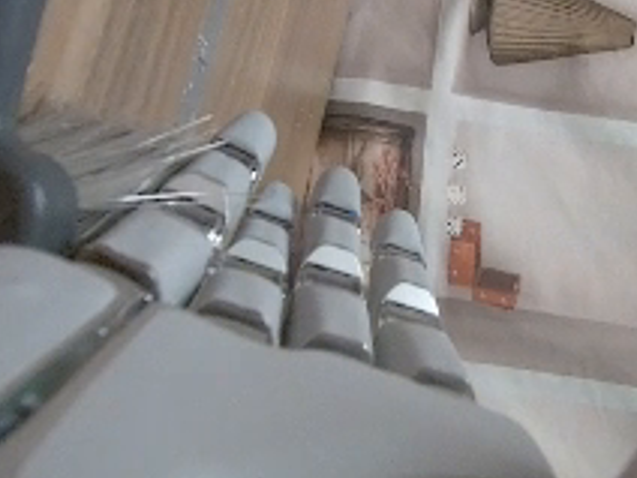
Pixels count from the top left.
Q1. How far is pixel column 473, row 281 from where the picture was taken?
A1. 51.0 cm

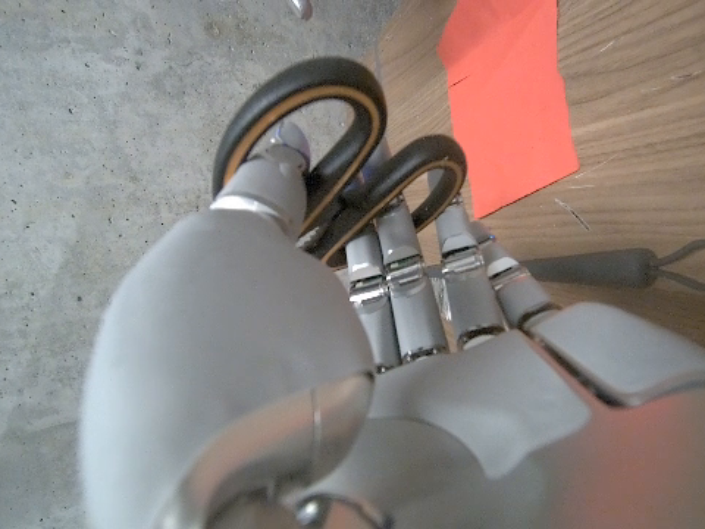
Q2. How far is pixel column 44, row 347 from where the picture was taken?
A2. 69.2 cm

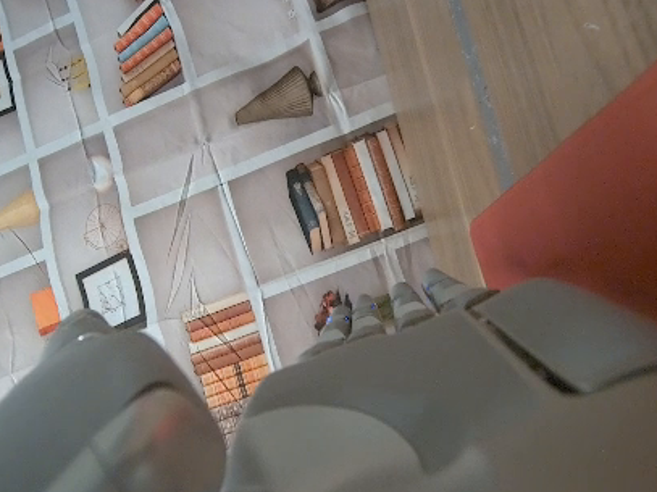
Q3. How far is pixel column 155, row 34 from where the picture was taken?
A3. 58.3 cm

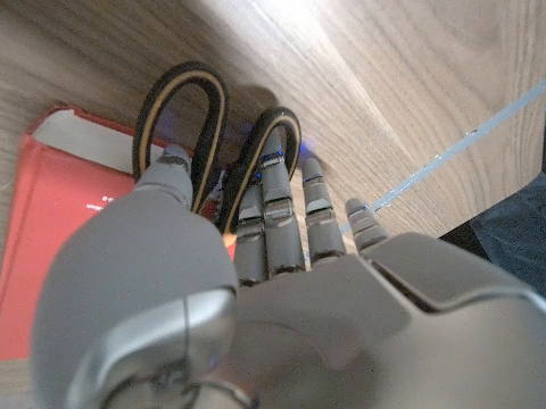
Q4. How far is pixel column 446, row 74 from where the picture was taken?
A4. 18.2 cm

